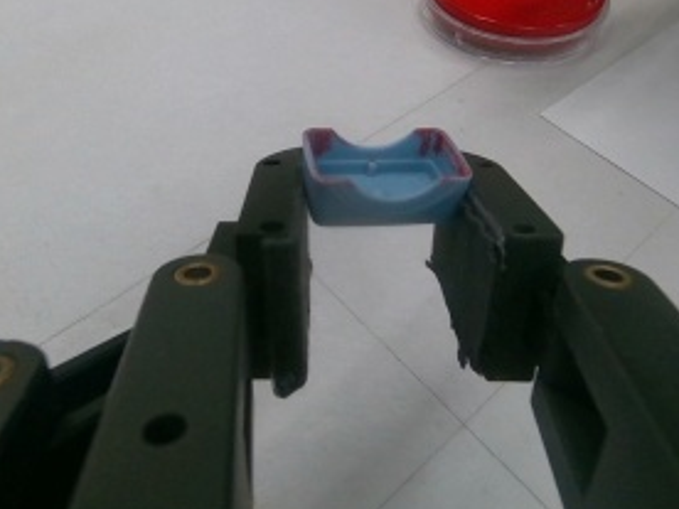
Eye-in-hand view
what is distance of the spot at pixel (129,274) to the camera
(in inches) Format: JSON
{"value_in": 6.4}

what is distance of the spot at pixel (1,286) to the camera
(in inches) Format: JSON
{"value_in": 6.3}

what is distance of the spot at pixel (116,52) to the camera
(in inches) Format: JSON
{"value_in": 8.8}

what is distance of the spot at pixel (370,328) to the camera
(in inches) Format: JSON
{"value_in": 6.0}

